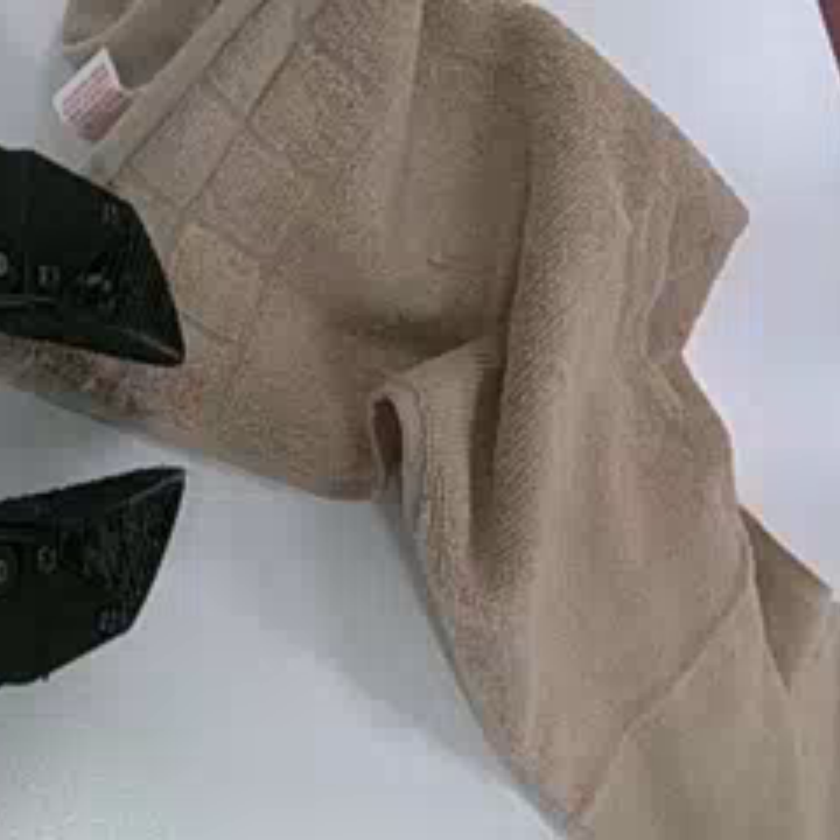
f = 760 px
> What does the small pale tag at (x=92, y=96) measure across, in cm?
1.9 cm
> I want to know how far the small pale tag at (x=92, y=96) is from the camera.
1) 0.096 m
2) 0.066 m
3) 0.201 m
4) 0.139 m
3
